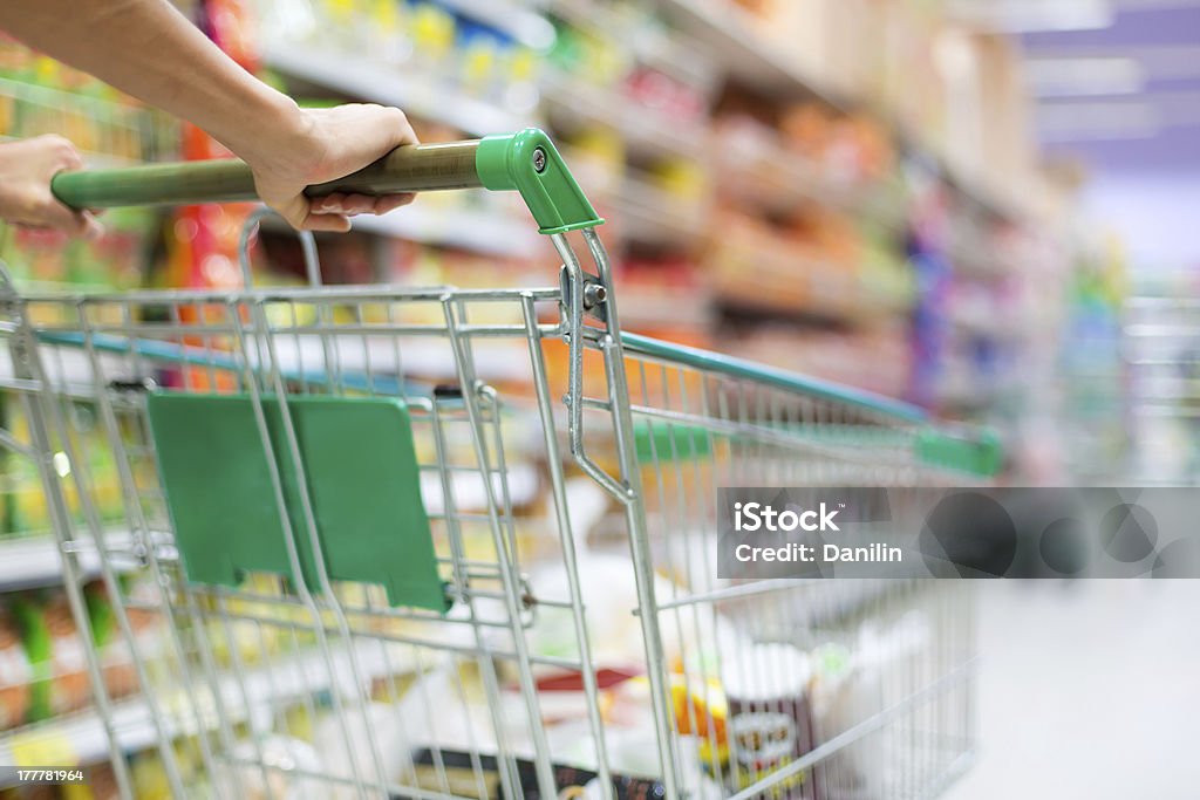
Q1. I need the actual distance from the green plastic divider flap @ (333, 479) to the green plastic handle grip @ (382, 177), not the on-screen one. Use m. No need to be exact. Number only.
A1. 0.3

